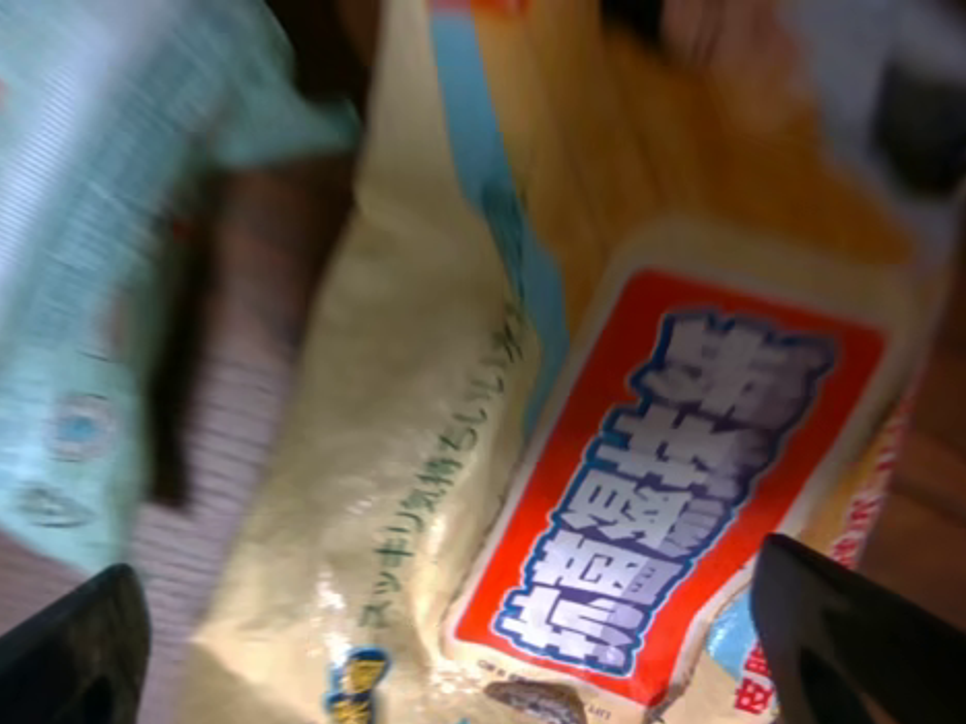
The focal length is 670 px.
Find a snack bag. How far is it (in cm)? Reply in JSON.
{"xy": [636, 285], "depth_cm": 8.9}
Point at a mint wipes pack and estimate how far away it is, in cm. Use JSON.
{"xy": [21, 124], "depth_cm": 10.1}
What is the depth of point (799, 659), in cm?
8.4
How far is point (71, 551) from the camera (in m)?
0.119
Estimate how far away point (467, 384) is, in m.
0.109
